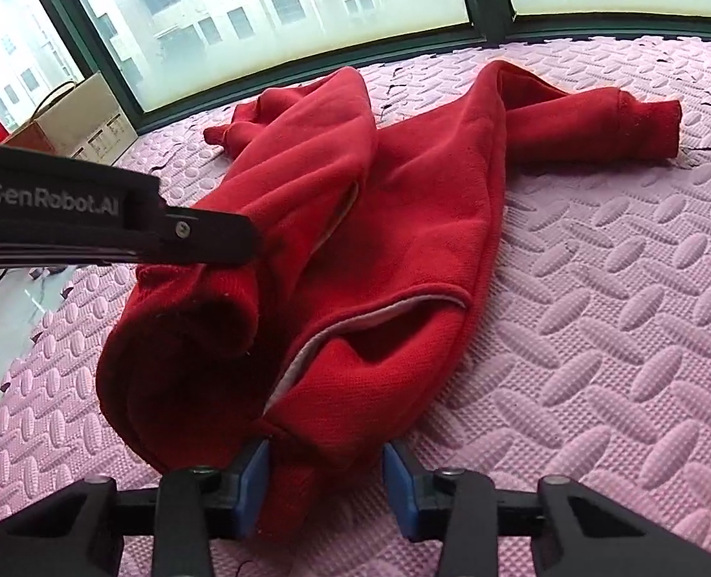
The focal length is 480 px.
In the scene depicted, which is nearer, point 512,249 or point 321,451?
point 321,451

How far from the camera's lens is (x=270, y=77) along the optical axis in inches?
24.91

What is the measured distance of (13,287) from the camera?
470 mm

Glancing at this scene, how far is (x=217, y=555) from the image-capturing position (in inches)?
6.39

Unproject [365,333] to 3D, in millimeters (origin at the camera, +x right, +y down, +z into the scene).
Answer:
(4, 18, 188)

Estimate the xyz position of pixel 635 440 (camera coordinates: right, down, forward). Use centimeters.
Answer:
(10.4, 5.3, 14.8)

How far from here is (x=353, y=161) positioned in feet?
0.759

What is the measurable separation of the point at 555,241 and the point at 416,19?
464 mm

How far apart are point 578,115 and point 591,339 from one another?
16.0cm

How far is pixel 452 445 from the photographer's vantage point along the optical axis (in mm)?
172

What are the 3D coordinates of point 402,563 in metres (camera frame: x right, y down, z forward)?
(0.017, 0.092, 0.143)

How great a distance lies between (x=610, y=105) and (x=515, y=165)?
0.255 ft

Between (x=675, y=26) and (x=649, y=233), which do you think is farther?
(x=675, y=26)

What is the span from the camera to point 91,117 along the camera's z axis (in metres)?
0.626

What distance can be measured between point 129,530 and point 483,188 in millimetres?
223

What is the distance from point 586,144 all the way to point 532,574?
24.9 centimetres

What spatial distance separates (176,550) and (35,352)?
0.352m

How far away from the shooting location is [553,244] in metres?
0.235

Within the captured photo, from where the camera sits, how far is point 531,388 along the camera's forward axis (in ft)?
0.589

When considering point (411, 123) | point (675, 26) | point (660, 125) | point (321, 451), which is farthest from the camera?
point (675, 26)

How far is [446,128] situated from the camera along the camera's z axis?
11.71 inches

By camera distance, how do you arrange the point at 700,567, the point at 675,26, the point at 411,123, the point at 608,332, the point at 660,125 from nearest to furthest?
the point at 700,567, the point at 608,332, the point at 660,125, the point at 411,123, the point at 675,26

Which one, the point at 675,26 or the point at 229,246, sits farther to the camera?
the point at 675,26
